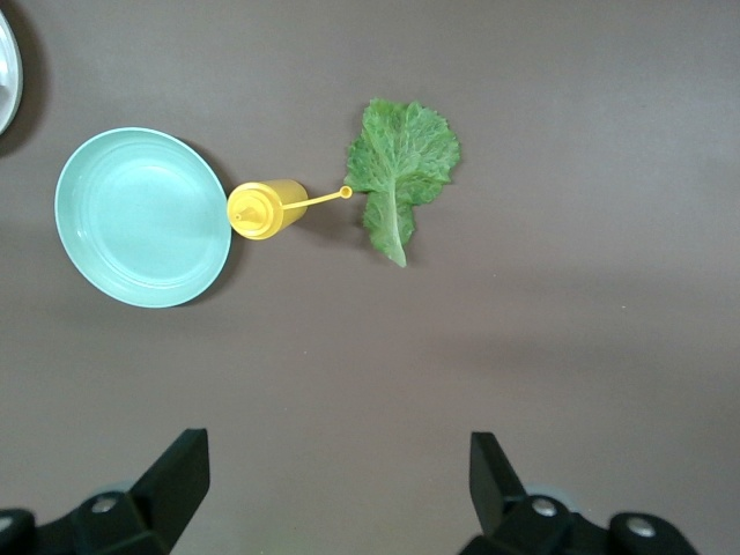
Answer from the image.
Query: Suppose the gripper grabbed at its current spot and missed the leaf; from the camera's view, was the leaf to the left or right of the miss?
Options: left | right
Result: right
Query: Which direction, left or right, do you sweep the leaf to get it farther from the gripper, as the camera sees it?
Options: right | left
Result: right
